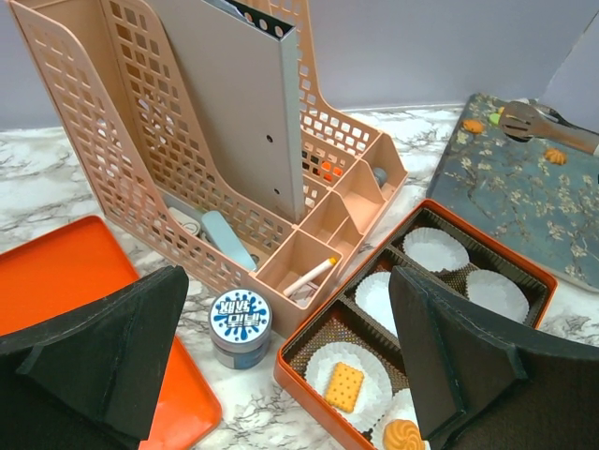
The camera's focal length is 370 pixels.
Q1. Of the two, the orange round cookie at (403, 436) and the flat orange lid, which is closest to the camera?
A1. the orange round cookie

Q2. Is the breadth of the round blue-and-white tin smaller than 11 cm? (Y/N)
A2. Y

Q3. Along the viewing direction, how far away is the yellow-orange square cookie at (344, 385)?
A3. 39.2 cm

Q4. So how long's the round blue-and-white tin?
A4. 8.7 cm

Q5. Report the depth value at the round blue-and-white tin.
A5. 36.5 cm

